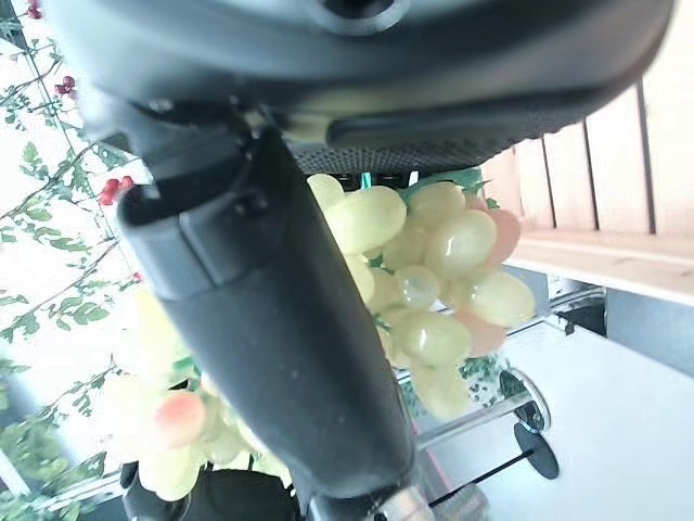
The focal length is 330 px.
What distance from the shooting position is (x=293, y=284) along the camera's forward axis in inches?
2.48

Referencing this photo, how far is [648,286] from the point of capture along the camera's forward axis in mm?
265

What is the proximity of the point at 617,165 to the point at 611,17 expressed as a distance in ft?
1.342

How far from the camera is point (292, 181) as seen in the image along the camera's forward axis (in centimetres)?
6.1

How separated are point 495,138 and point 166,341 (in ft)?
0.345

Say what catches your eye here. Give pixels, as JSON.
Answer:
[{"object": "crate", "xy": [606, 185]}]

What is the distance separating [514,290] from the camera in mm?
109

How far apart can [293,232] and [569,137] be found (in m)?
0.463

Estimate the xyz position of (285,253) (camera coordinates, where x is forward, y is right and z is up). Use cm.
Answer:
(6.1, -1.1, 0.3)

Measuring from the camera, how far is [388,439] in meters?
0.087

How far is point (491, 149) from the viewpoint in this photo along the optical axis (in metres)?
0.079

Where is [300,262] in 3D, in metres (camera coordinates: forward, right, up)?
(0.063, -0.008, 0.001)

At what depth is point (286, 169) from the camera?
0.060 m

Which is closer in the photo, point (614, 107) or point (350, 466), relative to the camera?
point (350, 466)

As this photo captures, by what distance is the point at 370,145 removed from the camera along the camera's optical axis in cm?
6.6

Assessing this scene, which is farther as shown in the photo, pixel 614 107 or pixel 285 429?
pixel 614 107

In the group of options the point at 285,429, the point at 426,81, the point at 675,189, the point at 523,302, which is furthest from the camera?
the point at 675,189

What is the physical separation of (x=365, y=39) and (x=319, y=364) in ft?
0.192
